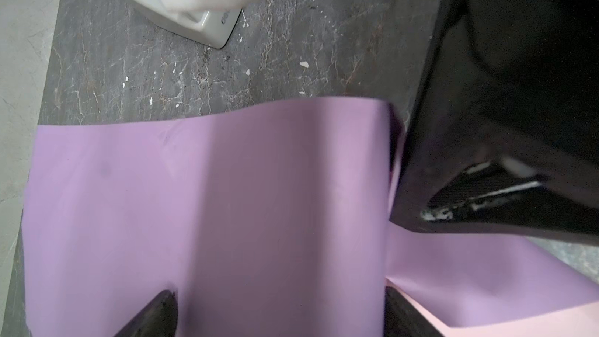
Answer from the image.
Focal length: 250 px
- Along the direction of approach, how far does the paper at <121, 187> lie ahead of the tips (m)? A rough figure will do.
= 0.04
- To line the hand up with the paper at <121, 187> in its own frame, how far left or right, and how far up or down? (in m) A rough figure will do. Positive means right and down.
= -0.07, -0.03
